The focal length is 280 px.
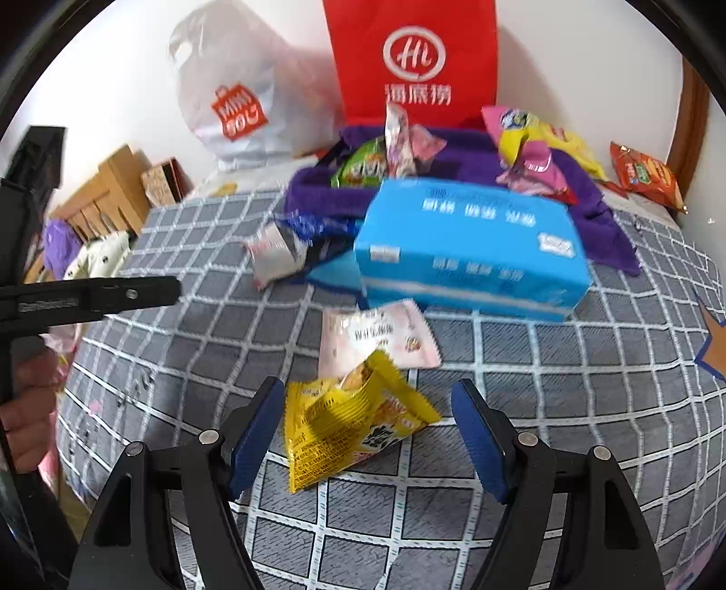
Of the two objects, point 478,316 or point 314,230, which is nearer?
point 478,316

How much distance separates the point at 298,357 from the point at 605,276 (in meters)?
0.280

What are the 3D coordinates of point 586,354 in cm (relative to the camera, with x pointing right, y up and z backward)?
(15.9, -3.3, -15.7)

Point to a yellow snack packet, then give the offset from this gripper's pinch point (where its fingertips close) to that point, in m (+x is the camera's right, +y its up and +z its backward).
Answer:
[350, 427], offset (-0.009, -0.015, 0.015)

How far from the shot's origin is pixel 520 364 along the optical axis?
16.3cm

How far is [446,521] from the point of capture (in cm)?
11.3

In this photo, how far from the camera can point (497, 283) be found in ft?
0.525

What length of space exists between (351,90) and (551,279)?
0.377 m

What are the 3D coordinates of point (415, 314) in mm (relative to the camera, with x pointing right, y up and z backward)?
(31, -4, -187)

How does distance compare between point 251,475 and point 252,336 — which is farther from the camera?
point 252,336

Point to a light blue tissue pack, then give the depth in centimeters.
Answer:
(467, 245), 15.5 centimeters

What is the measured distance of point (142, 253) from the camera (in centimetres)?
30.2

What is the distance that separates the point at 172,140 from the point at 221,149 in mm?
376

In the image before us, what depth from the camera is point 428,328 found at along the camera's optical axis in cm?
18.3

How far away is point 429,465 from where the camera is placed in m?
0.132

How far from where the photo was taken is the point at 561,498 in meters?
0.105

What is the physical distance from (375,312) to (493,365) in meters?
0.085

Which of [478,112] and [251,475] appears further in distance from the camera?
[478,112]

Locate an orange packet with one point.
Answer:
(645,174)

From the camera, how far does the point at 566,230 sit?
153 millimetres

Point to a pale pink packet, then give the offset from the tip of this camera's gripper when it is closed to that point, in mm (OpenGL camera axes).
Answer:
(375, 335), offset (3, 20, -42)
